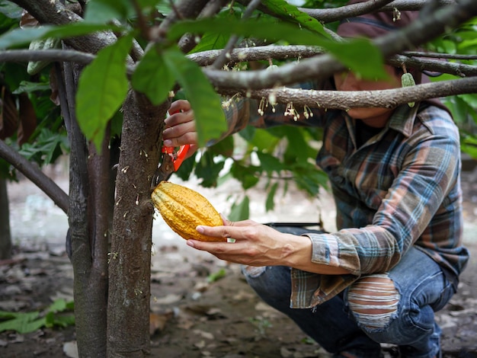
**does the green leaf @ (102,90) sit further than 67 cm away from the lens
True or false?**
True

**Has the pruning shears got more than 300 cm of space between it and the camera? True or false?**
False

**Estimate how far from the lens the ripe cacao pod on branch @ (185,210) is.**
About 132 cm

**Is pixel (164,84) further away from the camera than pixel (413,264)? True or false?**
False

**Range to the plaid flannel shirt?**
About 165 cm

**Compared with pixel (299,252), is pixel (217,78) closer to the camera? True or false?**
True

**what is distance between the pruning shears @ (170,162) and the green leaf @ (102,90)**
About 44 cm

